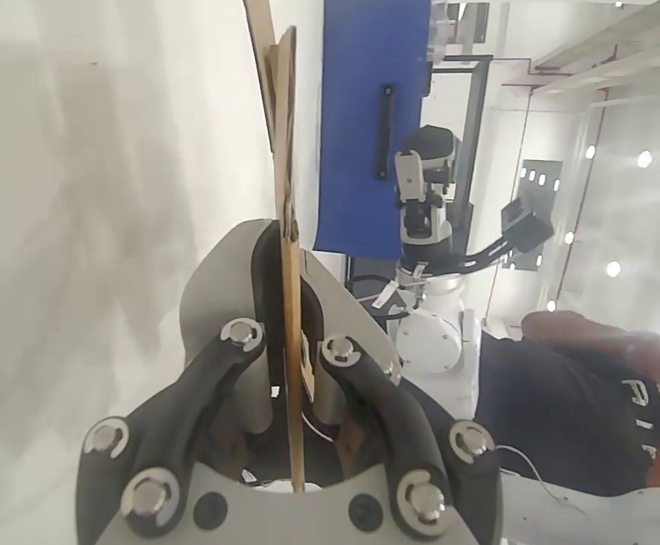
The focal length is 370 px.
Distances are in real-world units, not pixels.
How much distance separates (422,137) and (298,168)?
6.71 inches

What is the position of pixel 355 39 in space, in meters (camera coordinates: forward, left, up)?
(0.512, -0.038, 0.334)

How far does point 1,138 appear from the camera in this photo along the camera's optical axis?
4.55 inches

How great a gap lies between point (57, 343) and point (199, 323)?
0.318 feet

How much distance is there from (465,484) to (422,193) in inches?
12.87

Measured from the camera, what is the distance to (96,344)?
172mm

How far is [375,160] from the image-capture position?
567 mm

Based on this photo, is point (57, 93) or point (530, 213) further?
point (530, 213)

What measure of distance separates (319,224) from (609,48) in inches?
306.63

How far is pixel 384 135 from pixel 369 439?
1.727 ft

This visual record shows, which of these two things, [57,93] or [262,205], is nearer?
[57,93]

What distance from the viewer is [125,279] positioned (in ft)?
0.618

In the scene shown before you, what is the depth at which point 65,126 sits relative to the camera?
0.141m

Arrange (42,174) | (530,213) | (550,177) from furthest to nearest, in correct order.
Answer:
(550,177) > (530,213) > (42,174)

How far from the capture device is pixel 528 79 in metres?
6.829

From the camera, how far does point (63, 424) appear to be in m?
0.157

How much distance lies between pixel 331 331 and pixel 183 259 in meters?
0.173

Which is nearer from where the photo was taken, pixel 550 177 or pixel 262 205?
pixel 262 205

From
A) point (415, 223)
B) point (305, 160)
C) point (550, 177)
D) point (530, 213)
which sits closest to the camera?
point (530, 213)

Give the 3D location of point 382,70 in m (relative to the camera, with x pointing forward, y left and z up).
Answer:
(0.522, -0.076, 0.292)

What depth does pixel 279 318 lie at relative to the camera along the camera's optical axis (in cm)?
11.6

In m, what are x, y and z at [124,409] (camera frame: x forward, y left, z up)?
(0.198, 0.117, -0.079)

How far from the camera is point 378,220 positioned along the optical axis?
607 millimetres
